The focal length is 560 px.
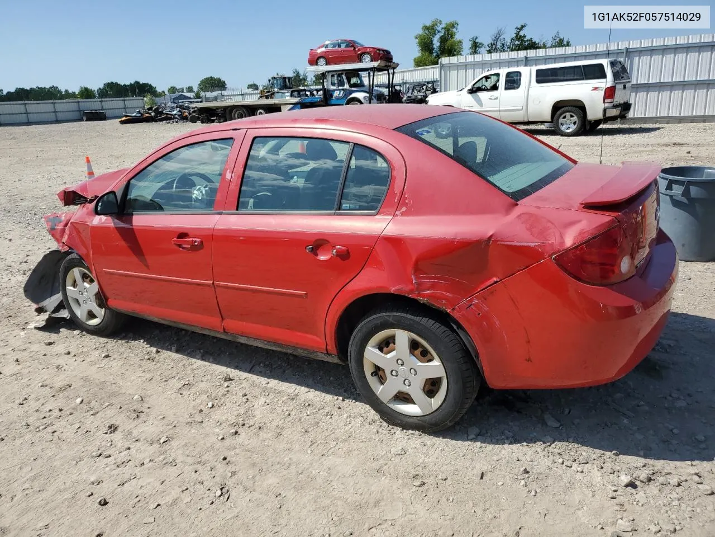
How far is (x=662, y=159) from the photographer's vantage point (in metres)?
11.1

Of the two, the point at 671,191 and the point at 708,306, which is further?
the point at 671,191

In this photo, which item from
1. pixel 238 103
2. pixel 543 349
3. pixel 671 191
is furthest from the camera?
pixel 238 103

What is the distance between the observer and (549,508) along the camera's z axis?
2.41 metres

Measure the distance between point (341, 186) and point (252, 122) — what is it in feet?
2.83

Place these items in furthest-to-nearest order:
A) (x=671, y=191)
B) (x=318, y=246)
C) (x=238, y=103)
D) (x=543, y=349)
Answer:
(x=238, y=103) → (x=671, y=191) → (x=318, y=246) → (x=543, y=349)

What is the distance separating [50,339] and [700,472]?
4569 millimetres

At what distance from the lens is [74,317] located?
15.2 ft

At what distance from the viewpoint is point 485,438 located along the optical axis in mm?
2916

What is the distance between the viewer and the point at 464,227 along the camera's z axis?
258 centimetres

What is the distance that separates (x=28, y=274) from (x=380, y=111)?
4.94m

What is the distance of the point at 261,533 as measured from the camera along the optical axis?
2.41 m

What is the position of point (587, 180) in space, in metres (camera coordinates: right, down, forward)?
(1.22, -0.47, 2.96)

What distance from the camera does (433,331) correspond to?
2.71 meters

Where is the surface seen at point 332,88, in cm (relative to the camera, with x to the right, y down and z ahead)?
(-111, -800, 2478)

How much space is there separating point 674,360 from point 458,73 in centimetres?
2172

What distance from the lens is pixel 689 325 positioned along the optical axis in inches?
155

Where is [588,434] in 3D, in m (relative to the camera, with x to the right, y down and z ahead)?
(1.19, 0.85, 2.86)

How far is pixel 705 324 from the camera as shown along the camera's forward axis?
3939 mm

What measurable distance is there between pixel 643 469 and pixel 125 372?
327cm

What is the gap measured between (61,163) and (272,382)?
1605 cm

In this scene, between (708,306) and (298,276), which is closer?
(298,276)

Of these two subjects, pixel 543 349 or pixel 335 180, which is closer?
pixel 543 349
